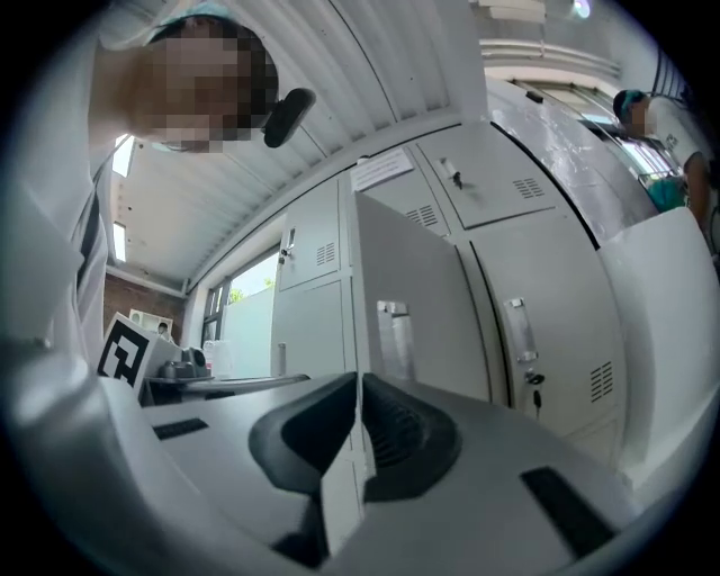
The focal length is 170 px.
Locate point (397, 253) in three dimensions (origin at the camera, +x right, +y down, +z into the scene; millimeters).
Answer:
(41, -40, 191)

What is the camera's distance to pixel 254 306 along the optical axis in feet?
6.579

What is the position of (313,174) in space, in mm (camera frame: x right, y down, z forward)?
(-471, -1089, 1422)

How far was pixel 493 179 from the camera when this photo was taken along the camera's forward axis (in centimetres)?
32.3

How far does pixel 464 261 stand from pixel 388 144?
1.511m

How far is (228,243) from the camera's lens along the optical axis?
6.619 feet

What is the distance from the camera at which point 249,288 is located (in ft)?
7.423

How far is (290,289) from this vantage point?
533mm

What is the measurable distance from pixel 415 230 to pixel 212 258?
3.318m

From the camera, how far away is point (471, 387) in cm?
19.9

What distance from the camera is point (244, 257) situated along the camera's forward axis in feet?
7.291

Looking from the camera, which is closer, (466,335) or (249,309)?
(466,335)

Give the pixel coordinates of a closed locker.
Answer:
(537, 384)

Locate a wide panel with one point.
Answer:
[411, 305]

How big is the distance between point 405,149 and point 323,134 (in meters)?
1.256

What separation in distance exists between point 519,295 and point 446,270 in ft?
0.523

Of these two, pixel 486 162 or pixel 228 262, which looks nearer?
pixel 486 162

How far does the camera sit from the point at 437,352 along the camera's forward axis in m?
0.173

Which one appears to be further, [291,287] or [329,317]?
[291,287]
